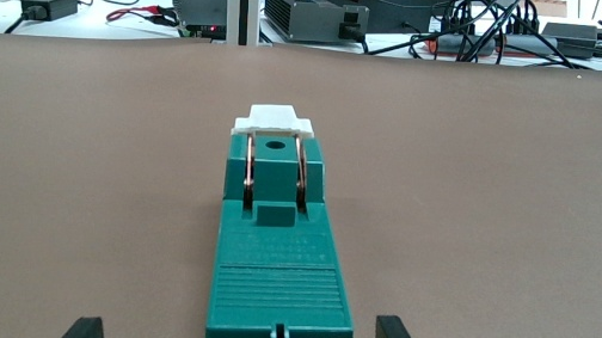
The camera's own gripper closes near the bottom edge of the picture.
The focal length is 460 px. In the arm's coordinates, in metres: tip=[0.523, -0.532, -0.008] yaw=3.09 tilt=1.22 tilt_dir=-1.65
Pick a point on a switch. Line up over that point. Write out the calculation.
Switch: pixel (277, 256)
Spot straight below the gripper: (242, 327)
Offset right in the picture ≈ 0.010 m
Offset up in the picture ≈ 0.004 m
Picture right, in the arm's axes = (cos(yaw), sin(yaw)) = (cos(3.09), sin(3.09)) = (-0.999, 0.052)
Picture up, in the arm's axes = (-sin(yaw), cos(yaw)) = (-0.052, -0.999)
Move = offset right × picture right + offset up × picture up = 0.010 × (-0.999, 0.052) + 0.004 × (-0.052, -0.999) = (-0.010, -0.003) m
New position = tip + move = (0.523, -0.532) + (-0.010, -0.003) = (0.513, -0.535) m
Distance to move = √((-0.010)² + (-0.003)²) = 0.010 m
Lined up to begin with (within 0.02 m)? 0.010 < 0.02, so yes
